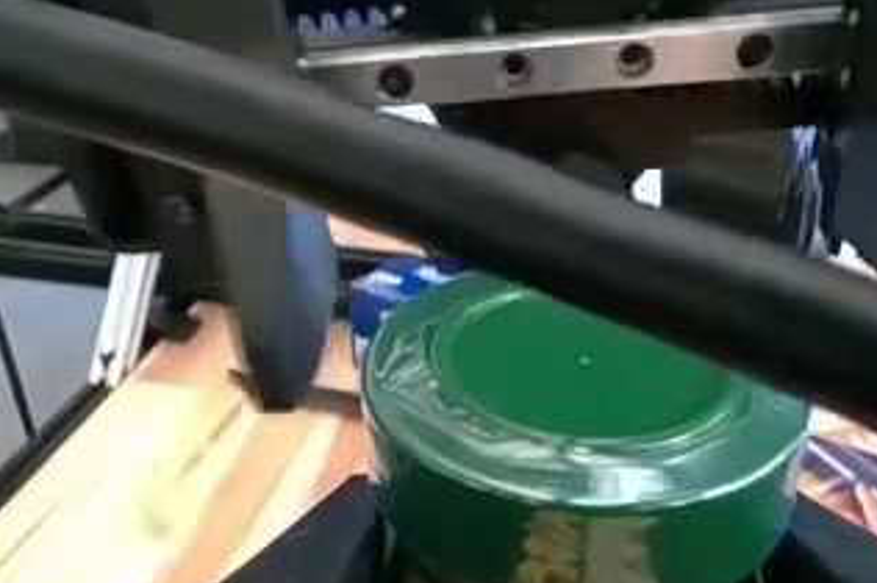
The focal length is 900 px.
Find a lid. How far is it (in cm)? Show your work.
Pixel: (584, 456)
Endpoints: (364, 388), (770, 546)
Apparent span = sqrt((770 - 364)**2 + (546 - 388)**2) = 436 px
Real span ~ 4.0 cm
Distance from the camera = focal length * real span / apparent span = 900 * 4.0 / 436 = 8.3 cm
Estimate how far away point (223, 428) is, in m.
0.517
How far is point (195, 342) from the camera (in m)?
0.594
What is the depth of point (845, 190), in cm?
15.0
